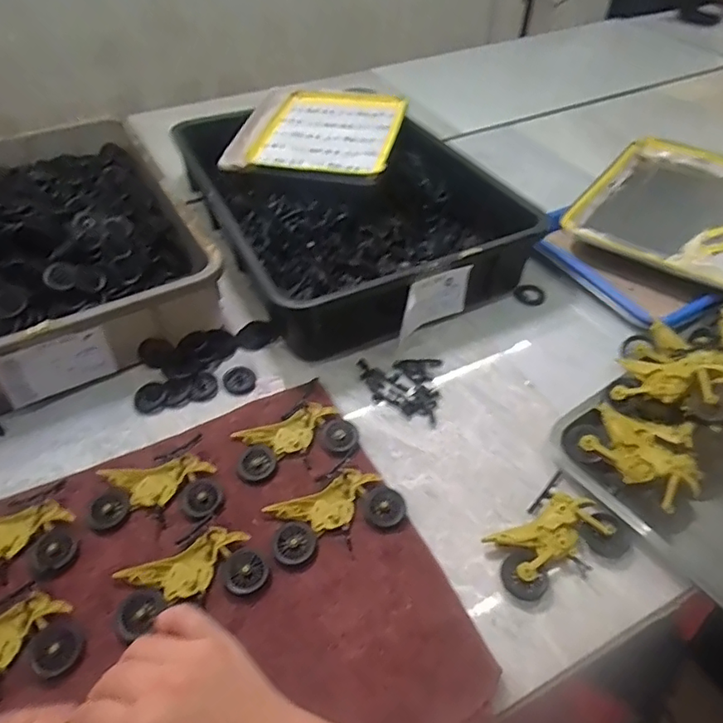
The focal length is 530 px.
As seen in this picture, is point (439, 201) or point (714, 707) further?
point (714, 707)

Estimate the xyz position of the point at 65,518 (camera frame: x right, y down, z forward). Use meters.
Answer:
(-0.265, 0.141, 0.478)

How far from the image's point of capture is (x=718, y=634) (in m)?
1.002

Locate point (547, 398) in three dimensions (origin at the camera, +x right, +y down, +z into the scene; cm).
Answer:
(20.6, 4.1, 59.1)

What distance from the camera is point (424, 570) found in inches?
17.74

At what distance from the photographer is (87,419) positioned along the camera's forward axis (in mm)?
579

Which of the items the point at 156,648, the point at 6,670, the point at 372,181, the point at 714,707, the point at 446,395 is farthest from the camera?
the point at 714,707

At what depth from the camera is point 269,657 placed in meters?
0.407

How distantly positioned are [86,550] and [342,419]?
10.20 inches

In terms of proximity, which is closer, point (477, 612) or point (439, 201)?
point (477, 612)

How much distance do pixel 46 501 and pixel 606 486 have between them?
0.518 metres

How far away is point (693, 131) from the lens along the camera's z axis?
3.582 feet

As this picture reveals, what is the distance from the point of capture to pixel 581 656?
412 mm

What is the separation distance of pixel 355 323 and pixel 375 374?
0.203ft

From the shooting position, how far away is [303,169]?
2.521ft

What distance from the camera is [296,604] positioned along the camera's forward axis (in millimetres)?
430

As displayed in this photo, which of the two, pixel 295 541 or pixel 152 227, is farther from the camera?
pixel 152 227

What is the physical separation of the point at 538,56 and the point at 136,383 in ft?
6.234

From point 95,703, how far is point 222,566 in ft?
0.520

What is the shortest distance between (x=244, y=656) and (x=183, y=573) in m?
0.154

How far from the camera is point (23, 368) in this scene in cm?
55.0

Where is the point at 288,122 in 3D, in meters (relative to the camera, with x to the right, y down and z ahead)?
(-0.117, -0.384, 0.857)

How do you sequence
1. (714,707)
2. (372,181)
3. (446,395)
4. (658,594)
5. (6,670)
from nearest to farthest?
(6,670) → (658,594) → (446,395) → (372,181) → (714,707)
